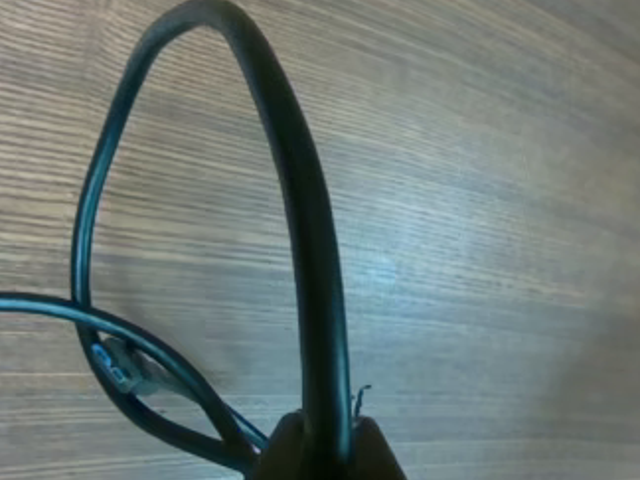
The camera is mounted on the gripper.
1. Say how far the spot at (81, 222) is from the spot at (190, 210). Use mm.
41mm.
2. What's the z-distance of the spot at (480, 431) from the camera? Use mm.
360mm.
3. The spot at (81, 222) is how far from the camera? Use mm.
226mm.
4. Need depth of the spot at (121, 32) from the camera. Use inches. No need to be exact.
9in.
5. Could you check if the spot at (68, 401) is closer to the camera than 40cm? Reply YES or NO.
YES.
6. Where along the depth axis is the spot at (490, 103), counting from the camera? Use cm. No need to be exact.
32cm.
